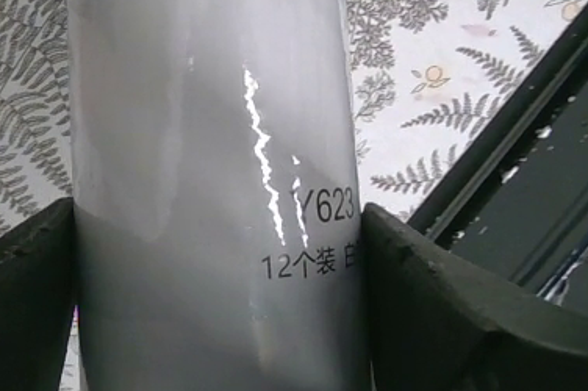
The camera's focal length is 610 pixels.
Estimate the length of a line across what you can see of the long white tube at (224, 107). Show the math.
True span ≈ 5.8 cm
Endpoints: (74, 114), (349, 103)
Span in the image = sqrt((349 - 74)^2 + (114 - 103)^2) = 275 px
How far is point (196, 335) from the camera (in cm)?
11.2
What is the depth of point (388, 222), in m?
0.124
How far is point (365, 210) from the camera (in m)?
0.135
